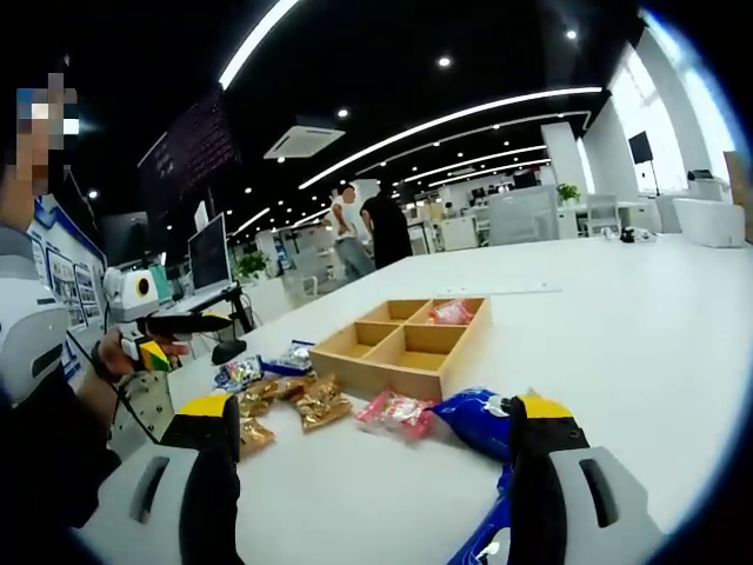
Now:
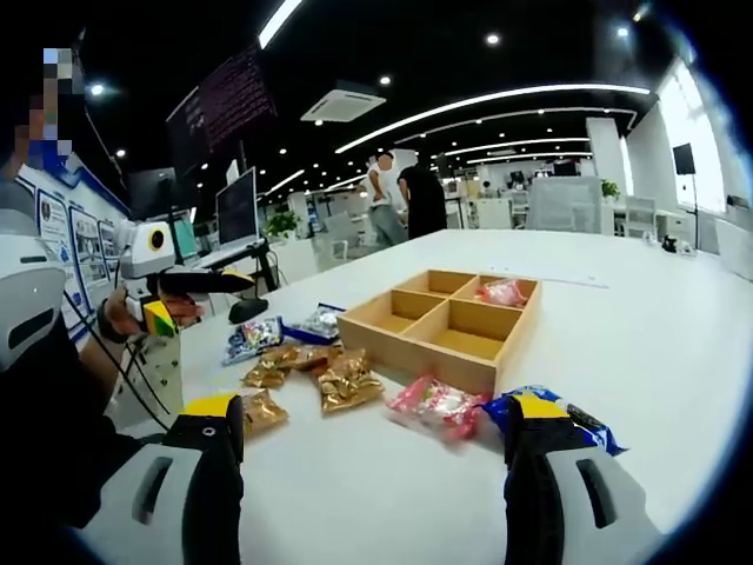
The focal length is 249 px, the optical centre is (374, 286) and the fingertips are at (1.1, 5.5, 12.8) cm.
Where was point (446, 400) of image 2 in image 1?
[402, 408]
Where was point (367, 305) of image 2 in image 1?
[334, 337]
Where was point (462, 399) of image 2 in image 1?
[415, 405]
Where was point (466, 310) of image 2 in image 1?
[418, 332]
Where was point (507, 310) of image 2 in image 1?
[453, 328]
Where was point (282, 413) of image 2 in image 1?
[270, 434]
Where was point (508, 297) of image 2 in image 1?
[457, 316]
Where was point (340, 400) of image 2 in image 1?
[317, 419]
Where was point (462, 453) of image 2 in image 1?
[423, 450]
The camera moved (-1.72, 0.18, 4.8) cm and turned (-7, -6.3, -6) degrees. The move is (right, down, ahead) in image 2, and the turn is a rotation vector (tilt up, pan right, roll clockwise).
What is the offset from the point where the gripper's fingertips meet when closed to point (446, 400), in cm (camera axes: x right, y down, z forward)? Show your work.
Same point in image 1: (402, 408)
Lens distortion: too large to triangulate
Depth by eye ≈ 17.4 cm
Right of the camera ≈ 5.6 cm
Down from the camera ≈ 8.9 cm
From the fingertips = (right, down, depth) - fingertips = (5.6, 8.9, 17.4) - (1.1, 5.5, 12.8) = (4.5, 3.4, 4.6) cm
Between the fingers? no
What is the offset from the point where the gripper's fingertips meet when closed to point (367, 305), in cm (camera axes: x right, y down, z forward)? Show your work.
Same point in image 1: (334, 337)
Lens distortion: small
Without the rotation = (334, 337) rotated by (7, 6.3, 6) degrees = (359, 303)
Parallax in x = 359 - 367 = -8 px, too small to triangulate
Depth by eye ≈ 34.4 cm
Right of the camera = (x - centre x) * depth / focal length = (367 - 374) * 34.4 / 249 = -1.0 cm
Down from the camera = (y - centre y) * depth / focal length = (305 - 286) * 34.4 / 249 = 2.6 cm
From the fingertips = (right, down, depth) - fingertips = (-1.0, 2.6, 34.4) - (1.1, 5.5, 12.8) = (-2.1, -2.9, 21.6) cm
Between the fingers? no
